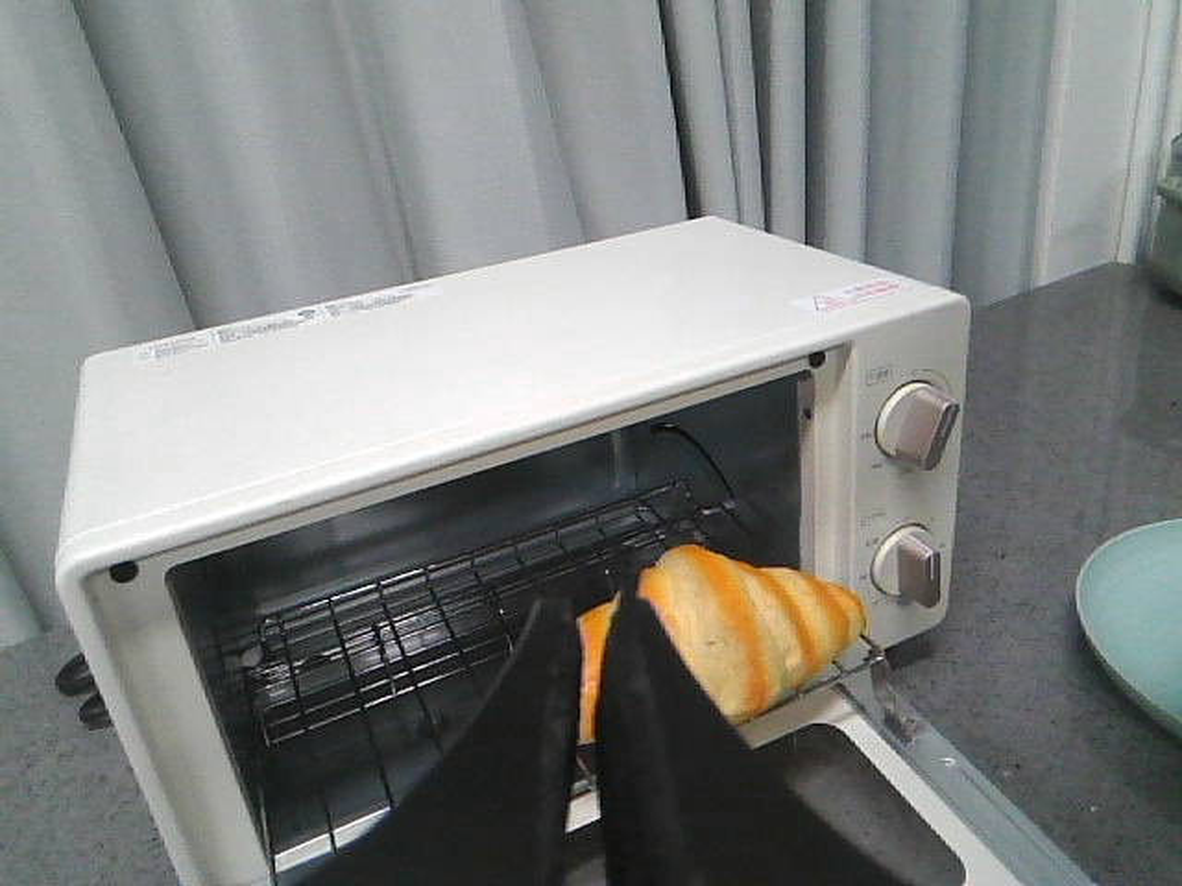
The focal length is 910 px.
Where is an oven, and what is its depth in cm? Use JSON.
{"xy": [329, 499], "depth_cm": 29.6}
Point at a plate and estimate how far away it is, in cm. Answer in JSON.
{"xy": [1131, 582], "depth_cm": 49.0}
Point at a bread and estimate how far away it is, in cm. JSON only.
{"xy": [752, 632], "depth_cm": 33.8}
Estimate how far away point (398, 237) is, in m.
0.637
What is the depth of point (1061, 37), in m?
0.846
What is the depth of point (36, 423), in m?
0.557
